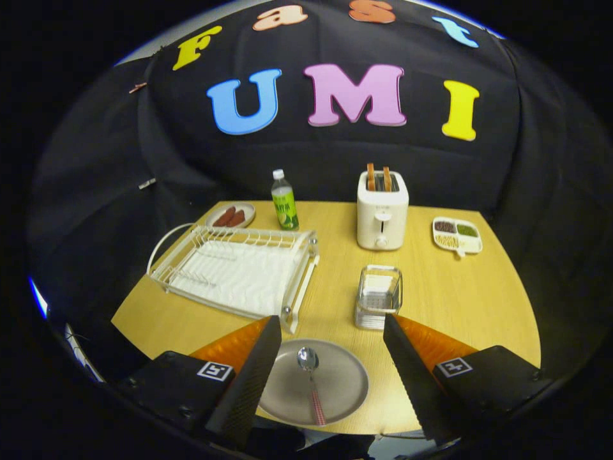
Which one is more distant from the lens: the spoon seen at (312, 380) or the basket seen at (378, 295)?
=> The basket
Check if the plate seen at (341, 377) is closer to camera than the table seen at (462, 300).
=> Yes
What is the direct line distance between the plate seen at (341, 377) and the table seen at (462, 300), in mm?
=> About 313 millimetres
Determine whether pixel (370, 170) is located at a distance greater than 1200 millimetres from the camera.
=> No
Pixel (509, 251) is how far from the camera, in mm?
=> About 622 millimetres
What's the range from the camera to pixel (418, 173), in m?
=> About 0.705 metres
